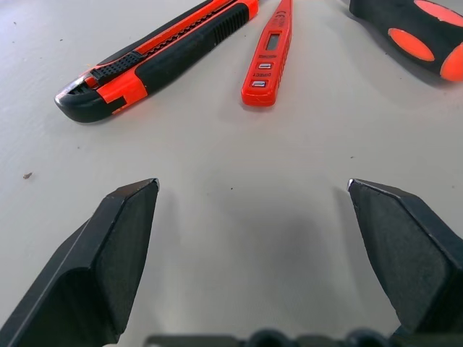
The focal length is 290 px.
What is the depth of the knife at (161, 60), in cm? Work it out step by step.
Actual span ≈ 3.0 cm
Edges: (147, 35), (173, 80)
Span in the image = sqrt((173 - 147)^2 + (80 - 35)^2) = 52 px
Distance = focal length * actual span / span in the image = 290 * 3.0 / 52 = 16.7 cm
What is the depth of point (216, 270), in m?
0.103
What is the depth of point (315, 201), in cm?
11.4
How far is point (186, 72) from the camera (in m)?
0.171
